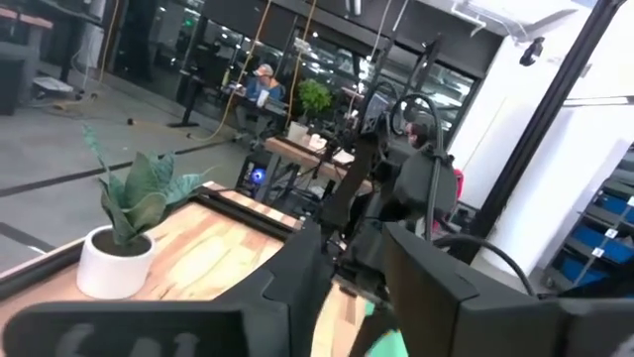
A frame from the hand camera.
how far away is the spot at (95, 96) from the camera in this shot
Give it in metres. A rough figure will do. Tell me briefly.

The camera is 4.2 m from the spot at (95, 96).

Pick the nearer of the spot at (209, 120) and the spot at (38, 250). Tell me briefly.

That would be the spot at (38, 250).

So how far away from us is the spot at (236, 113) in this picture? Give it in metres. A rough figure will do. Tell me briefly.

4.4 m from the camera.

